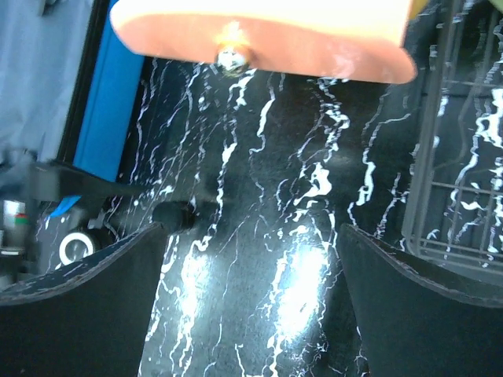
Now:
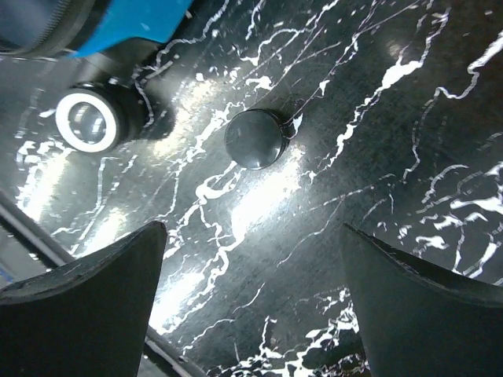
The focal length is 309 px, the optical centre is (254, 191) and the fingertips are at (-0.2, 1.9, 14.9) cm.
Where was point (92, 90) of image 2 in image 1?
[77, 231]
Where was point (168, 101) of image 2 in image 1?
[123, 225]
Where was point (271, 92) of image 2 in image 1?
[173, 192]
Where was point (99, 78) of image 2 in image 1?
[81, 224]
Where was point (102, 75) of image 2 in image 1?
[82, 222]
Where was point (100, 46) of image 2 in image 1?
[70, 204]
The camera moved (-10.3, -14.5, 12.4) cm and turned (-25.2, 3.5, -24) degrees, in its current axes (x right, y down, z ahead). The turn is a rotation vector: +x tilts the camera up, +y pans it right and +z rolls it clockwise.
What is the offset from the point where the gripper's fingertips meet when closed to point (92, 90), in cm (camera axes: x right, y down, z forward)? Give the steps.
In image 1: (77, 231)
Lens distortion: small
With the camera's turn undone = (77, 231) rotated by (25.2, -3.5, 24) degrees = (61, 1)
Parallax in y = 1 - 90 = -89 px
Pixels from centre = 1 - 191 = -190 px
Depth = (focal length × move down - pixels from centre × move ahead) / parallax = (309 × (-14.5) - (-190) × 12.4) / (-89) = (-4480.5 - (-2356)) / (-89) = -2124.5 / (-89) = 23.9 cm
Right of the camera ≈ -12.8 cm
Down from the camera ≈ -7.9 cm
From the fingertips = (right, down, depth) - fingertips = (-12.8, -7.9, 23.9) - (-0.2, 1.9, 14.9) = (-12.6, -9.8, 9.0) cm
Between the fingers? no
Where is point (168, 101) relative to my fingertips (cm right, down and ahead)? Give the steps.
In image 1: (123, 225)
Lens distortion: small
With the camera's turn undone = (123, 225) rotated by (25.2, -3.5, 24) degrees = (115, 18)
Parallax in y = 18 - 101 = -83 px
Pixels from centre = 18 - 191 = -173 px
Depth = (focal length × move down - pixels from centre × move ahead) / parallax = (309 × (-14.5) - (-173) × 12.4) / (-83) = (-4480.5 - (-2145.2)) / (-83) = -2335.3 / (-83) = 28.1 cm
Right of the camera = (x - centre x) × depth / focal length = (168 - 254) × 28.1 / 309 = -7.8 cm
Down from the camera = (y - centre y) × depth / focal length = (101 - 191) × 28.1 / 309 = -8.2 cm
From the fingertips = (right, down, depth) - fingertips = (-7.8, -8.2, 28.1) - (-0.2, 1.9, 14.9) = (-7.6, -10.1, 13.2) cm
Between the fingers? no
